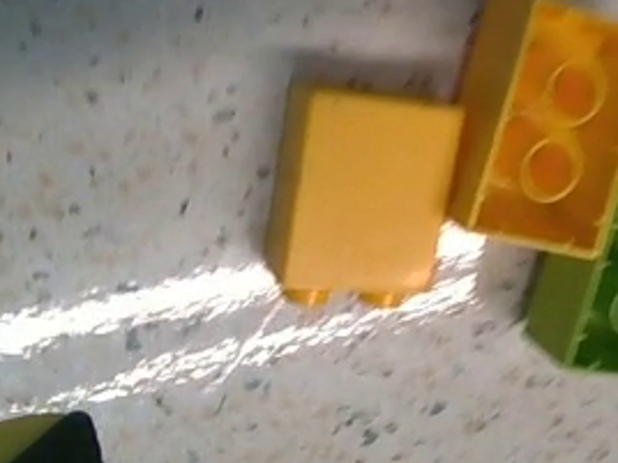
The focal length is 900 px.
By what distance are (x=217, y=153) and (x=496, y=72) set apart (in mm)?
56

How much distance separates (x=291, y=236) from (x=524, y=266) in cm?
6.2

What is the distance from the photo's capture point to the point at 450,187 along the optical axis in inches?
6.99

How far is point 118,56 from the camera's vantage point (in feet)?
0.550

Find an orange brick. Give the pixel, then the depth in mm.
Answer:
(365, 194), 171 mm

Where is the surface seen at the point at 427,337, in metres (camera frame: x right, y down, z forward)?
(0.027, 0.023, 0.202)

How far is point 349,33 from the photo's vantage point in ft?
0.581

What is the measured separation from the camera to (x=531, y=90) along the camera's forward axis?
17.0cm

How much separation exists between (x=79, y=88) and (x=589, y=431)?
146 millimetres

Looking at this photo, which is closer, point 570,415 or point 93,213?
point 93,213

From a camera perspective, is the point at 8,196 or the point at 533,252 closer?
the point at 8,196

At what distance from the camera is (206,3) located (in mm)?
168

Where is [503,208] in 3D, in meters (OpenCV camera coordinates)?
(0.039, -0.005, 0.176)

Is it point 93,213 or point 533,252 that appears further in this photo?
point 533,252

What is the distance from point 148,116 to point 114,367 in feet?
0.165

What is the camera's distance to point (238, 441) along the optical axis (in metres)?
0.198

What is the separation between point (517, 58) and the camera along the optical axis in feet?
0.533

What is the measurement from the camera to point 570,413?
21.9 centimetres
